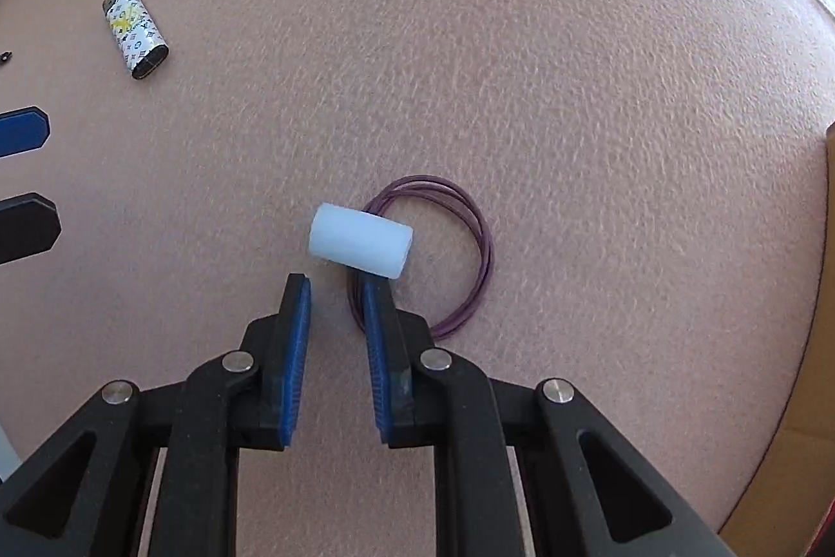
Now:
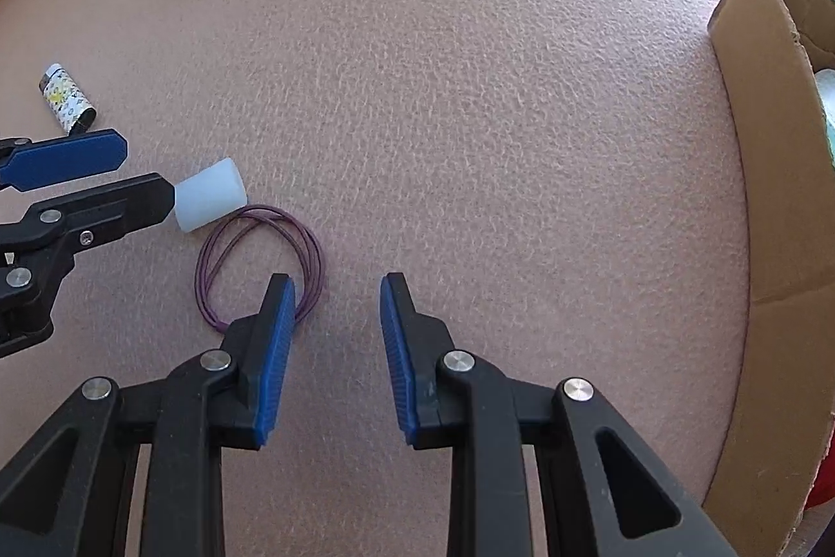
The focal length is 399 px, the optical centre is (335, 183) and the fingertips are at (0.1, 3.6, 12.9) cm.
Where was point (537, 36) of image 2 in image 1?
[689, 95]
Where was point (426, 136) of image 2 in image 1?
[566, 183]
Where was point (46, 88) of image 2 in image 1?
[110, 10]
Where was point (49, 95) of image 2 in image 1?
[113, 19]
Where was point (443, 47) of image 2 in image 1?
[598, 79]
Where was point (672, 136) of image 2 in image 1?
[777, 243]
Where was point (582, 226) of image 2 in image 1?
[683, 320]
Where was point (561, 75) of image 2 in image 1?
[703, 148]
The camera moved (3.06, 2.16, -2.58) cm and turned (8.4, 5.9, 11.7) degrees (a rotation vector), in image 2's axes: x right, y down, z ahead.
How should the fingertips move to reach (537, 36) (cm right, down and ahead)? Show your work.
Same point in image 1: (689, 95)
Lens distortion: too large to triangulate
Estimated depth ≈ 15.6 cm
Right of the camera ≈ 9.2 cm
Down from the camera ≈ -6.7 cm
Offset = (right, down, depth) - fingertips = (9.2, -6.7, 15.6) - (0.1, 3.6, 12.9) = (9.1, -10.3, 2.7) cm
Is that point where the fingertips would close? no
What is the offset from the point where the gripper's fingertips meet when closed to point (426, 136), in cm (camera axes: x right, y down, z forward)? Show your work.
Same point in image 1: (566, 183)
Lens distortion: too large to triangulate
Estimated depth ≈ 15.1 cm
Right of the camera = (x - centre x) * depth / focal length = (426 - 335) * 15.1 / 399 = 3.4 cm
Down from the camera = (y - centre y) * depth / focal length = (136 - 183) * 15.1 / 399 = -1.8 cm
Offset = (right, down, depth) - fingertips = (3.4, -1.8, 15.1) - (0.1, 3.6, 12.9) = (3.3, -5.4, 2.2) cm
Is that point where the fingertips would close? no
